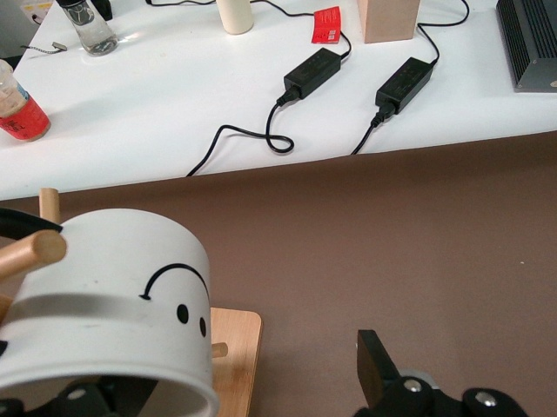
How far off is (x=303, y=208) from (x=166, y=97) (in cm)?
36.8

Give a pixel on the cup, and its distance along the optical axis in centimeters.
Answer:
(114, 295), 13.2 centimeters

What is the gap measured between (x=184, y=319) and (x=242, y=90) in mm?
551

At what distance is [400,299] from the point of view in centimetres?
39.6

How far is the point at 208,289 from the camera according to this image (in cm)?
17.9

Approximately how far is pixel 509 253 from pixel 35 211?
687 millimetres

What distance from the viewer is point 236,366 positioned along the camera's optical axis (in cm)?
36.9

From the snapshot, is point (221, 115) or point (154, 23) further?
point (154, 23)

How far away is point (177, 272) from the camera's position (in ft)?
0.513

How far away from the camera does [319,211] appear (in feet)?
1.544

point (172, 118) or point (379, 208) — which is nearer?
point (379, 208)

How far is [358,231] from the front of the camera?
1.469 feet

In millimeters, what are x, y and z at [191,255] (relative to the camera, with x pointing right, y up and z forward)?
(-46, -22, 172)

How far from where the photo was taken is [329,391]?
14.02 inches

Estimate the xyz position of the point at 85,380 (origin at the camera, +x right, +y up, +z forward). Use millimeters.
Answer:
(-69, -59, 117)

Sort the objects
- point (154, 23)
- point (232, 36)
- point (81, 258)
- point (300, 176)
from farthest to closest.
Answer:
1. point (154, 23)
2. point (232, 36)
3. point (300, 176)
4. point (81, 258)

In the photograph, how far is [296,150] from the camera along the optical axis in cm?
53.8

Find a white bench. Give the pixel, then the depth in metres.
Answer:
(175, 104), 0.628 metres

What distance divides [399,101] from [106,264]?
0.511m
